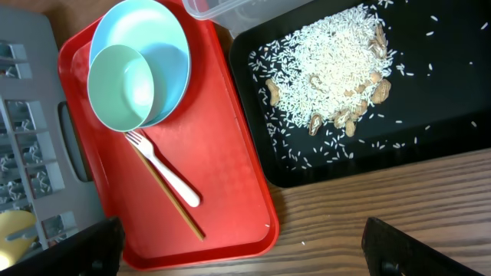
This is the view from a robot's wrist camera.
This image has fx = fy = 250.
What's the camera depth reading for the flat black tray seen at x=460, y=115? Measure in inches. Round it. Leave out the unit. 10
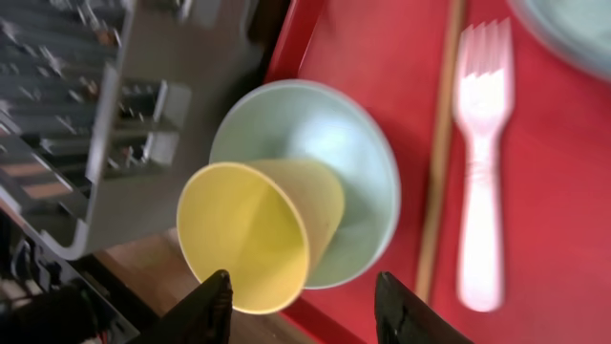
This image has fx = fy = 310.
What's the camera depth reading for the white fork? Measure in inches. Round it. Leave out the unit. 7
